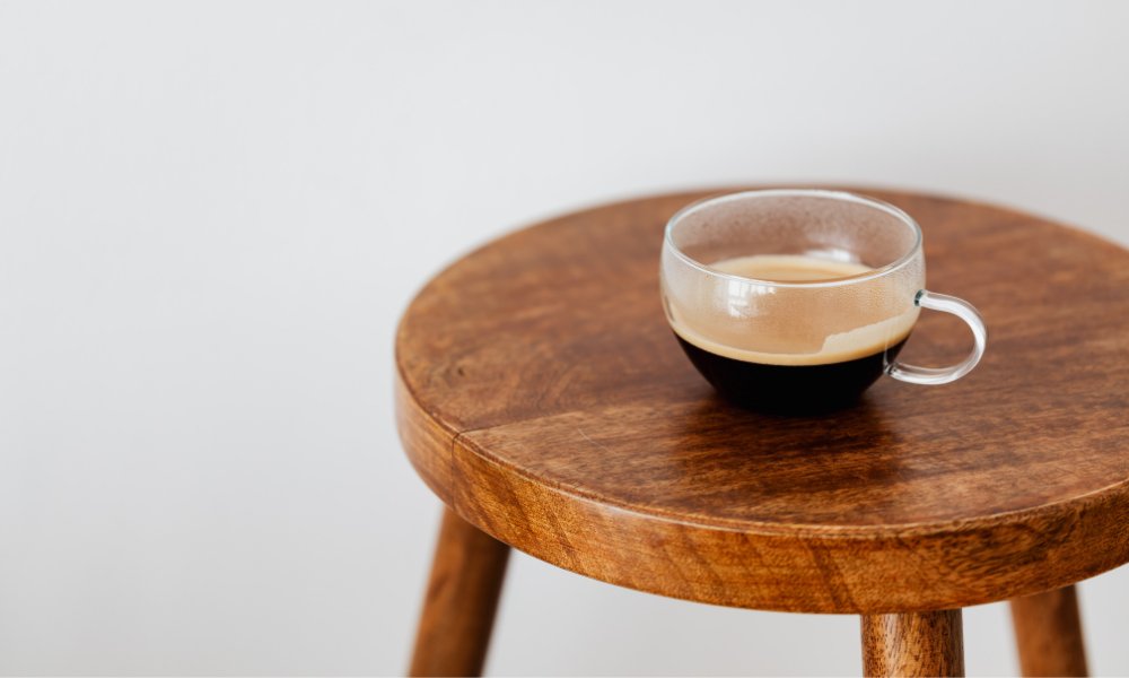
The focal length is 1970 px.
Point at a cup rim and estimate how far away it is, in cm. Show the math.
Position in the image: (796, 193)
Opposite edges: (667, 229), (920, 236)
Apparent span = sqrt((920 - 667)^2 + (236 - 229)^2) = 253 px
Actual span ≈ 9.1 cm
Depth = focal length * actual span / apparent span = 1970 * 9.1 / 253 = 70.9 cm
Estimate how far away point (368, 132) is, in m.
0.941
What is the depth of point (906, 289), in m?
0.661
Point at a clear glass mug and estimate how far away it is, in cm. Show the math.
Position in the image: (802, 297)
Opposite edges: (662, 272), (987, 331)
Apparent span = sqrt((987 - 662)^2 + (331 - 272)^2) = 330 px
Actual span ≈ 11.2 cm
Depth = focal length * actual span / apparent span = 1970 * 11.2 / 330 = 66.9 cm
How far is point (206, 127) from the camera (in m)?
0.912
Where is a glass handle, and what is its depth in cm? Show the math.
Position in the image: (955, 368)
Opposite edges: (921, 383), (968, 303)
Apparent span = sqrt((968 - 921)^2 + (383 - 303)^2) = 93 px
Actual span ≈ 3.1 cm
Depth = focal length * actual span / apparent span = 1970 * 3.1 / 93 = 65.7 cm
